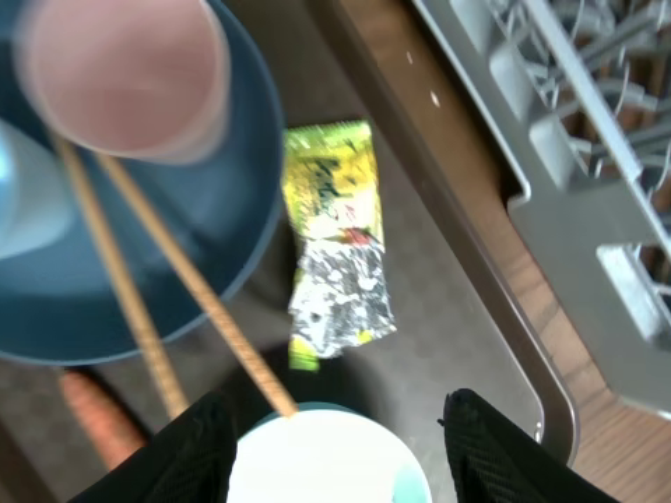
Input: If you guide a person facing the camera toward the pink cup by clock directions, with 12 straight ahead, is it closer to 9 o'clock or 3 o'clock?
Output: 3 o'clock
Input: Suppose the pink cup gets bumped rightward in the photo. Does that move it toward the centre?
Output: yes
